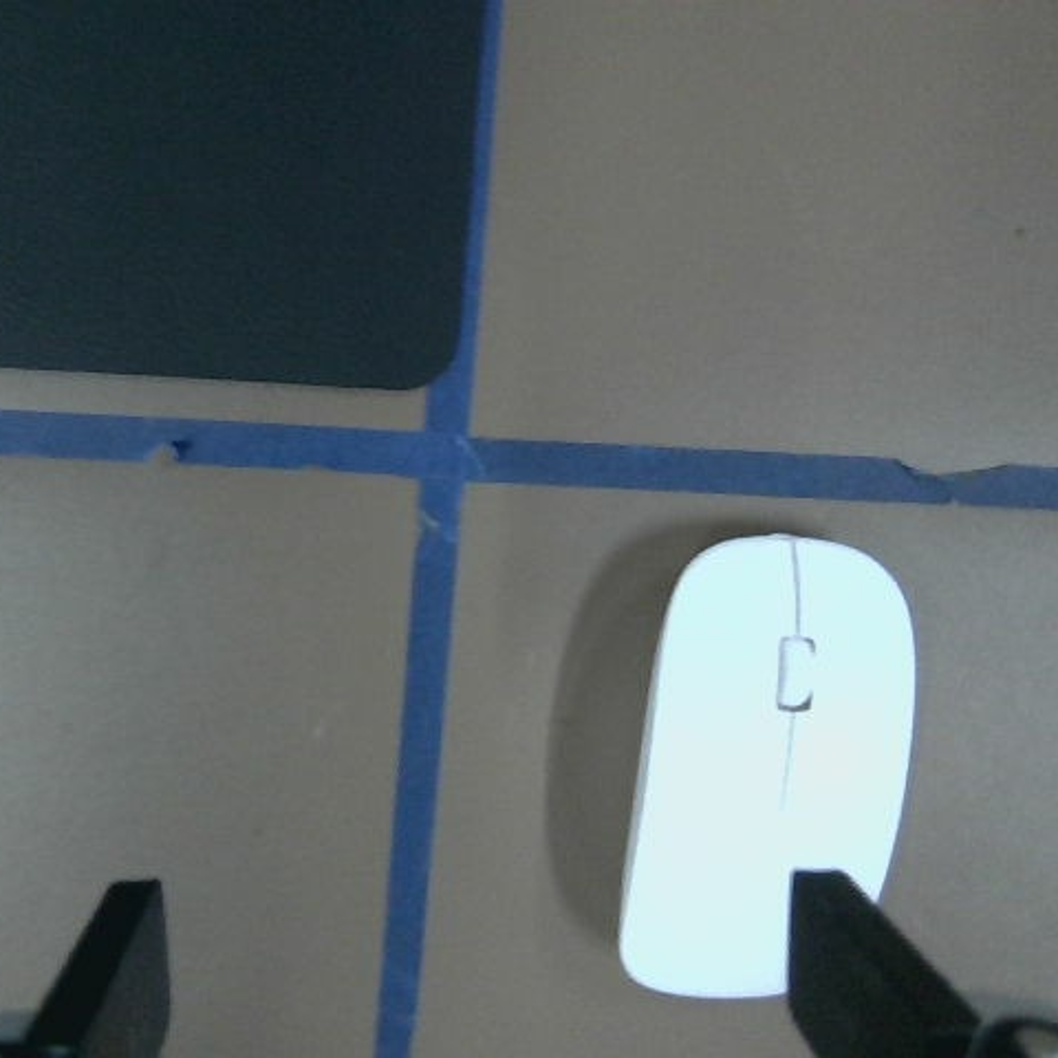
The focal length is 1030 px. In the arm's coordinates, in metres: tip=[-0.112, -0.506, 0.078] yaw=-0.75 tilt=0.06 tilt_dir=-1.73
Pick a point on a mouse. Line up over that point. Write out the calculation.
Mouse: at (779, 715)
Going straight down, the gripper lands at: (434, 720)
Gap right in the picture ≈ 0.072 m
Gap up in the picture ≈ 0.006 m
Picture right, in the arm's axes = (cos(yaw), sin(yaw)) = (cos(-0.75), sin(-0.75)) = (0.732, -0.682)
Picture up, in the arm's axes = (-sin(yaw), cos(yaw)) = (0.682, 0.732)
Move = gap right × picture right + gap up × picture up = 0.072 × (0.732, -0.682) + 0.006 × (0.682, 0.732) = (0.057, -0.045) m
New position = tip + move = (-0.112, -0.506) + (0.057, -0.045) = (-0.055, -0.551) m
Distance to move = √(0.057² + (-0.045)²) = 0.073 m
Lined up before moving (within 0.02 m)? 0.073 ≥ 0.02, so no
